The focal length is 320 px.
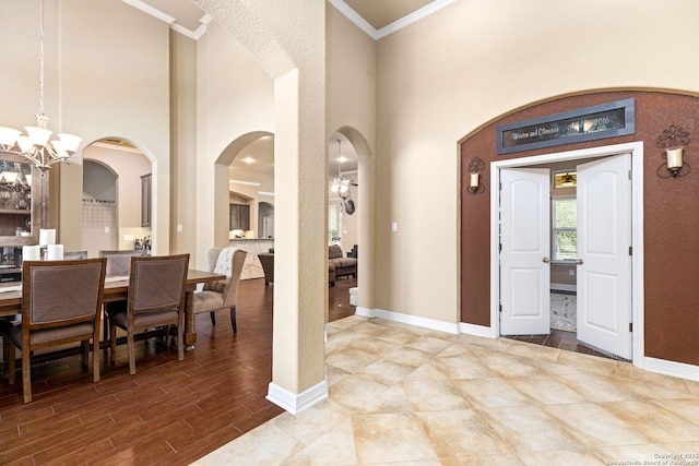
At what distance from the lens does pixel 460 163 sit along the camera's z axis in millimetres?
4039

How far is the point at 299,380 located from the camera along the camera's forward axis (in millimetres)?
2211

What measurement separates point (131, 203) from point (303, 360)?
7457 mm

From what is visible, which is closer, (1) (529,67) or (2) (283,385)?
(2) (283,385)

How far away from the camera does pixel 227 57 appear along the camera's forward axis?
5.15 meters

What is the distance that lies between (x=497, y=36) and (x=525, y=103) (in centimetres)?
90

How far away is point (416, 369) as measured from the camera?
2.91 m

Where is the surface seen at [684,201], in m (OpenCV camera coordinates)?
(2.92, -0.28, 2.75)

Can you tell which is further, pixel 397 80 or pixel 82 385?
pixel 397 80

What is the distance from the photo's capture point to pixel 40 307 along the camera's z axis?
7.47ft

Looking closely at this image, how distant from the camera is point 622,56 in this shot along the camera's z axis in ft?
9.70

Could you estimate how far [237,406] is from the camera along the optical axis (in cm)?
227

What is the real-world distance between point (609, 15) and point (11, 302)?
5557mm

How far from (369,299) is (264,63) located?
11.4 feet

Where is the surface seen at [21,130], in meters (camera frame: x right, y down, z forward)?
(-4.09, -1.28, 3.93)

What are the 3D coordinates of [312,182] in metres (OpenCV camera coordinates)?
(-0.27, -0.37, 2.30)

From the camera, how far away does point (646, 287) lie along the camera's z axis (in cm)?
294

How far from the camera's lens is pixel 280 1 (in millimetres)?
2066

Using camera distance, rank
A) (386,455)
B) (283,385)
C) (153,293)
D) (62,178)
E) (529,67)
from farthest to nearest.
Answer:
1. (62,178)
2. (529,67)
3. (153,293)
4. (283,385)
5. (386,455)

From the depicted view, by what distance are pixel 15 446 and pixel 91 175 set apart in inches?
302

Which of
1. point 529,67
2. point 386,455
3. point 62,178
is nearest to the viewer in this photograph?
point 386,455

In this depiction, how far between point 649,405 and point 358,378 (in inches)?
84.5
